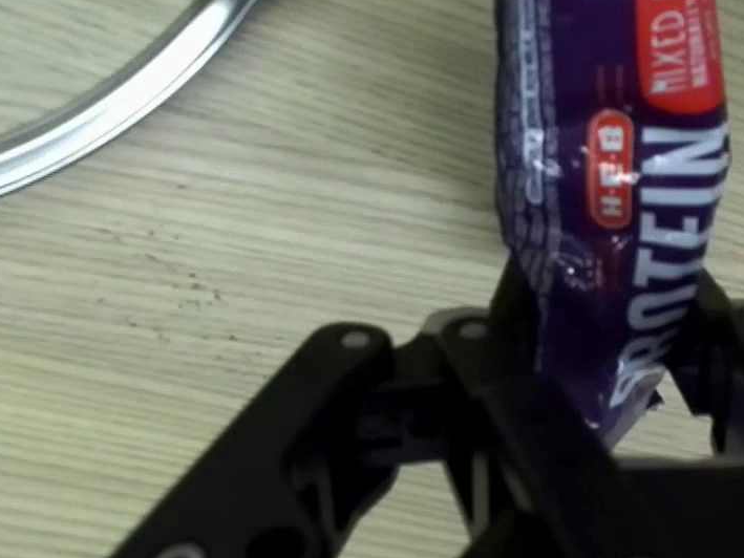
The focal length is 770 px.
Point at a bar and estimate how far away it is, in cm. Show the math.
Pixel: (594, 47)
Opposite edges: (496, 143), (729, 142)
Size in pixels = √((729 − 496)² + (143 − 142)²) = 233 px
True size ≈ 3.7 cm
Distance from the camera = focal length × true size / size in pixels = 770 × 3.7 / 233 = 12.2 cm
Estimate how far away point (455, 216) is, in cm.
21.1
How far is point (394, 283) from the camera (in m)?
0.217
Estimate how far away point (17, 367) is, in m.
0.216
